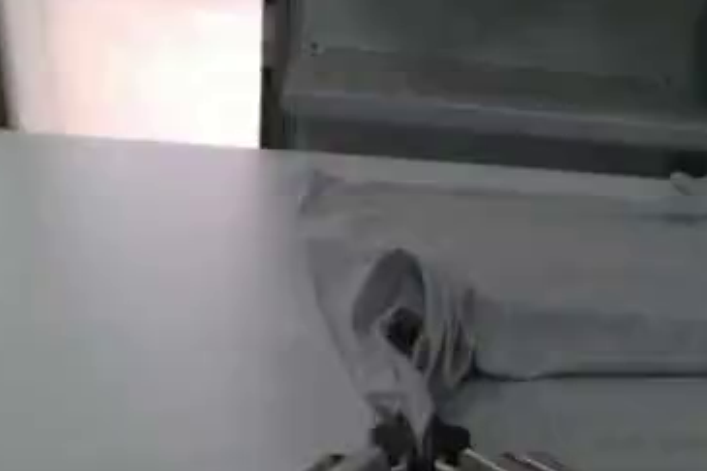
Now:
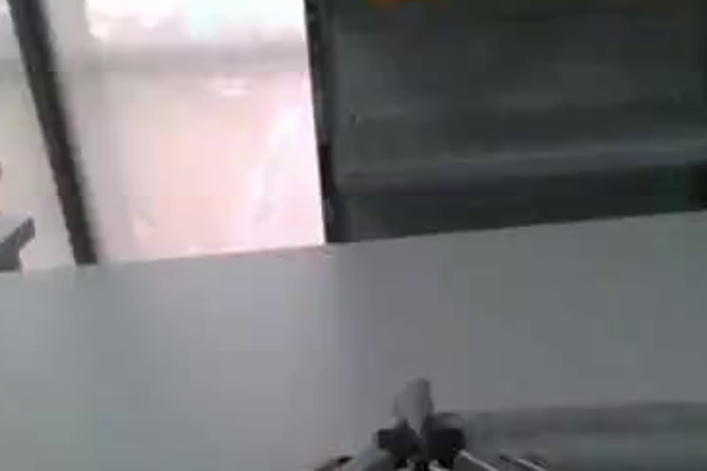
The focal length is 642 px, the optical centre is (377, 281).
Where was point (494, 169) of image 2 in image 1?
[455, 118]
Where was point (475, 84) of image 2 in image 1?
[451, 29]
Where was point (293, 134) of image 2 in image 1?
[247, 53]
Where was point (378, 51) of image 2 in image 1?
out of view
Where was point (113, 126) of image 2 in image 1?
[45, 9]
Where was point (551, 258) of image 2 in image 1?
[494, 201]
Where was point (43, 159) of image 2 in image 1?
out of view
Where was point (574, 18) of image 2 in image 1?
out of view
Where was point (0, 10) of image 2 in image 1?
out of view
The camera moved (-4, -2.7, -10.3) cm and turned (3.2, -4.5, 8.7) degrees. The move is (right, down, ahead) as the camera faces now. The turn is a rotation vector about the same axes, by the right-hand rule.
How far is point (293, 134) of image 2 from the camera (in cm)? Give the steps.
In image 1: (247, 53)
Lens distortion: small
With the camera's turn undone = (247, 53) rotated by (-3.2, 4.5, -8.7) degrees = (271, 113)
Shift in x = 271 - 293 = -22 px
Pixels from centre = 271 - 377 = -106 px
Depth = (focal length · move right - pixels from centre · move ahead) / shift = (642 · (-4) - (-106) · (-10.3)) / (-22) = (-2568 - 1091.8) / (-22) = -3659.8 / (-22) = 166.4 cm
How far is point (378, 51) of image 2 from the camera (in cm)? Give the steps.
In image 1: out of view, so can't triangulate
Estimated depth ≈ 139.0 cm
